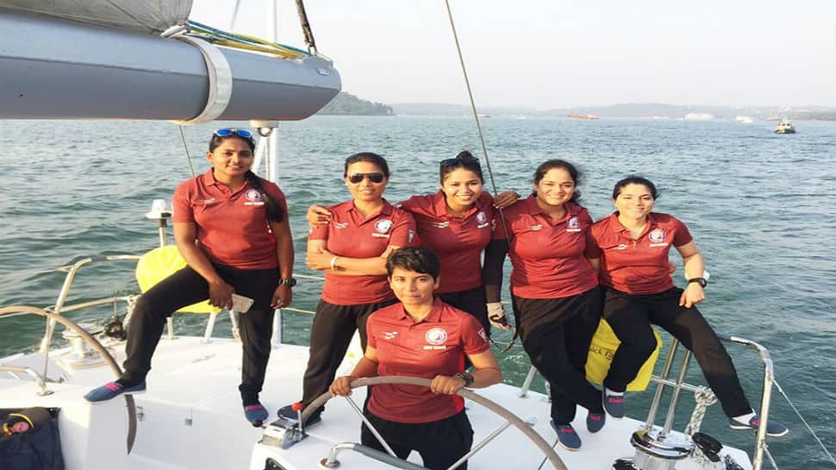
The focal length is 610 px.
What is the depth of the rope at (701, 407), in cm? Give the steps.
Edges: (710, 389), (684, 433)
Real size: about 24.8 cm
Size in pixels = sqrt((710 - 684)^2 + (433 - 389)^2) = 51 px
Distance = focal length * real size / size in pixels = 610 * 24.8 / 51 = 296.6 cm
